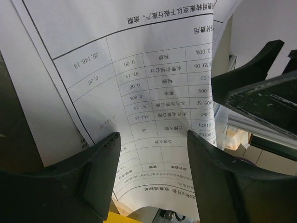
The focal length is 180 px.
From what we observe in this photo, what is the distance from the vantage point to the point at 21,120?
0.273 ft

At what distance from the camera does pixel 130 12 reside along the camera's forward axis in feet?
0.368

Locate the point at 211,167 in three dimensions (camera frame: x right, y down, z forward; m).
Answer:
(0.029, 0.027, 0.086)

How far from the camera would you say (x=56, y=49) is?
88 mm

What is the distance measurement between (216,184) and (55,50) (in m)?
0.098

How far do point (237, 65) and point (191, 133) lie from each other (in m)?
0.441

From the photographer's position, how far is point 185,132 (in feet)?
0.511

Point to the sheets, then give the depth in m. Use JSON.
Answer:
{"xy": [148, 93], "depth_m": 0.143}

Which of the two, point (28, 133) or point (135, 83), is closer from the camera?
point (28, 133)

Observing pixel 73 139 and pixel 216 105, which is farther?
pixel 216 105

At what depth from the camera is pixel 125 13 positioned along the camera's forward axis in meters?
0.111

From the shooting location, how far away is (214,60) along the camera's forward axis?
12.26 inches

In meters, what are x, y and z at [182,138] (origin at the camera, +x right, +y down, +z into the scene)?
(0.028, 0.023, 0.160)

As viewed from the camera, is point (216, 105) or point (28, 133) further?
point (216, 105)

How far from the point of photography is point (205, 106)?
0.140 m

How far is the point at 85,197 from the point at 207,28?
0.118m

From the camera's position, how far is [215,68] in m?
0.339

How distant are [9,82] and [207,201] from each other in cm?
10.7
